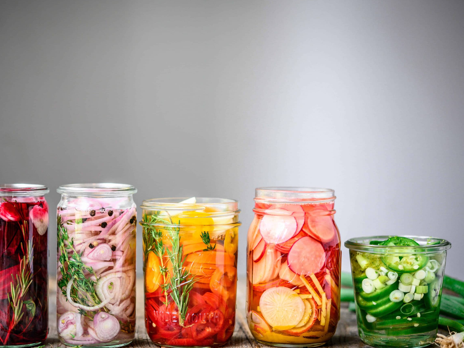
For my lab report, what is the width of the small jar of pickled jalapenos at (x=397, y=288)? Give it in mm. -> about 93 mm
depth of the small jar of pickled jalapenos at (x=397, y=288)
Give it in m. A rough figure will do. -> about 0.66 m
